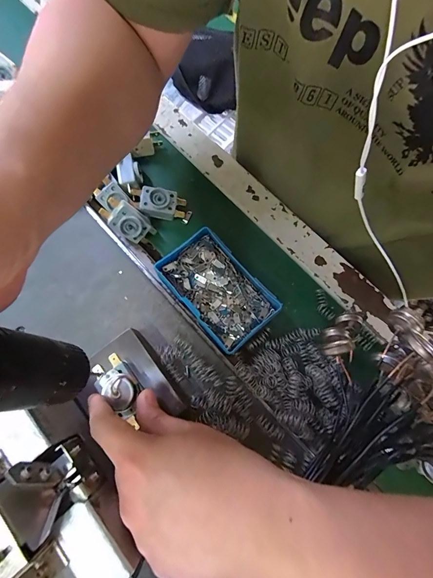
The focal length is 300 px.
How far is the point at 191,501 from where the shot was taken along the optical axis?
145 mm

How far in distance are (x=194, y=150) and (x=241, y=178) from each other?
0.067 meters

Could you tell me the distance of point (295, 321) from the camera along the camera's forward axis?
30.7cm

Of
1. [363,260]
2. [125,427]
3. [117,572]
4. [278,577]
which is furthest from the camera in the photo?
[363,260]

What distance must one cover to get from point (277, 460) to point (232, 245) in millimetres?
216

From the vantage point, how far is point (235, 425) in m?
0.240

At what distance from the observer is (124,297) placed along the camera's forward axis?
286 mm

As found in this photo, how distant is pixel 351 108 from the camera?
0.751 feet

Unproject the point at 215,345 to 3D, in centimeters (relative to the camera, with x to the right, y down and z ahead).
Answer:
(-0.1, 5.3, 28.4)

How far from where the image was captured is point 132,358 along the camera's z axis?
0.251 meters

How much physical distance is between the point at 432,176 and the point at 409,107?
0.050 m

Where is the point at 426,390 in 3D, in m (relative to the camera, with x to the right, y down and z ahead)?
(0.170, 0.082, 0.244)

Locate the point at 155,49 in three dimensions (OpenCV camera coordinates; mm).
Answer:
(-48, -189, 238)

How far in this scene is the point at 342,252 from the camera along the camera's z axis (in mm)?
328

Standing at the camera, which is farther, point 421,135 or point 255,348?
point 255,348

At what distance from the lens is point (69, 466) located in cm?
18.8

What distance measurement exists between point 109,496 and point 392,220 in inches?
12.05

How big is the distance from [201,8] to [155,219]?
7.22 inches

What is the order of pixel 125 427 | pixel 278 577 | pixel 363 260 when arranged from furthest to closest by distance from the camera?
pixel 363 260 → pixel 125 427 → pixel 278 577

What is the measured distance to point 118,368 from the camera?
24.0 cm

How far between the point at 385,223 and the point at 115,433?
27.2 centimetres

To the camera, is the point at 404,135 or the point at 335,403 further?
the point at 335,403

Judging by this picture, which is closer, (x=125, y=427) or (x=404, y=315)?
(x=125, y=427)
